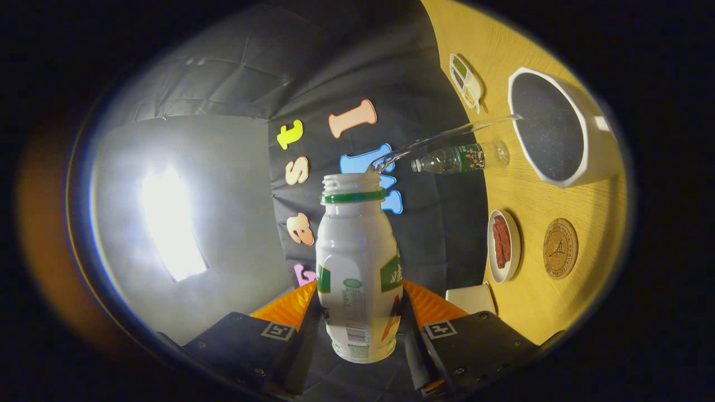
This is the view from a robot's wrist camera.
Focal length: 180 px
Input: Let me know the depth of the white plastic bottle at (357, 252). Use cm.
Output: 9.0 cm.
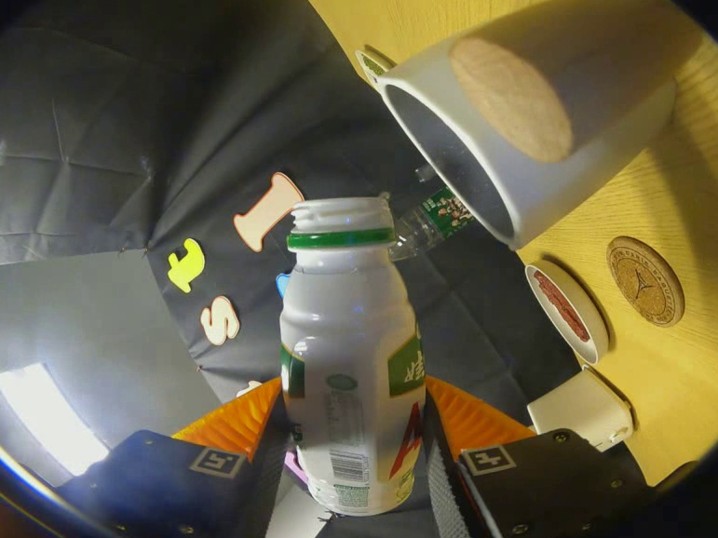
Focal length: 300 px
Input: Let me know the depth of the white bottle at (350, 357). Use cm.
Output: 9.1 cm.
